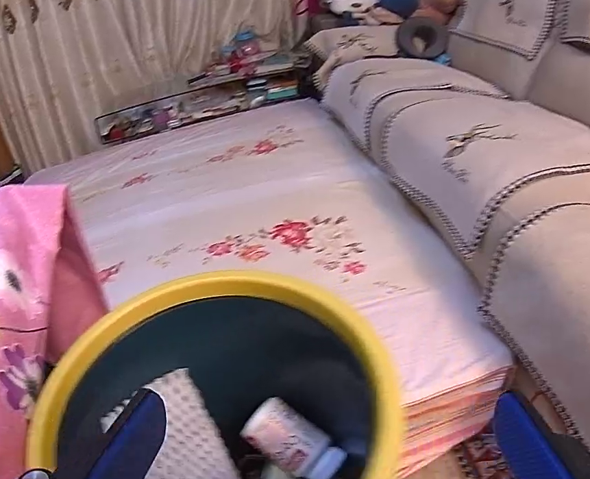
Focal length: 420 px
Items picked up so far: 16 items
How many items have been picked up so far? So far, 16 items have been picked up.
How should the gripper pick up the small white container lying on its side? Grip gently around its body
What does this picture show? A gripper is held over a dark, yellow-rimmed bin with a few items in it, in a room with a flower-patterned bed and a pale sofa.
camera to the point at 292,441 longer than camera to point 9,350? yes
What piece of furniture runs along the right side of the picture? A sofa with pale covers
